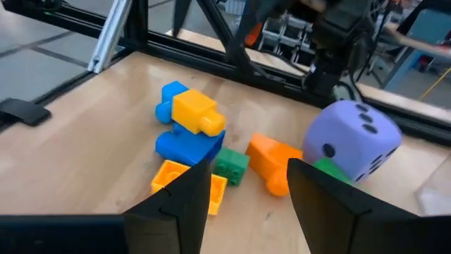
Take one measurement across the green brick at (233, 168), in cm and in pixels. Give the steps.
True span ≈ 3.2 cm
Edge pixels: (215, 161), (244, 172)
Span in the image = √((244 − 215)² + (172 − 161)²) = 31 px
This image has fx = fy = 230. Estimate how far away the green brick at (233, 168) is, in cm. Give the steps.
Depth = focal length × true span / span in the image = 230 × 3.2 / 31 = 23.7 cm
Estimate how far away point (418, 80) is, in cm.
311.1
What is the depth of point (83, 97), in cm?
30.5
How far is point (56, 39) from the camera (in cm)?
200.7
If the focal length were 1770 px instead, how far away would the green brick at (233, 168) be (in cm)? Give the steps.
Depth = focal length × true span / span in the image = 1770 × 3.2 / 31 = 182.7 cm
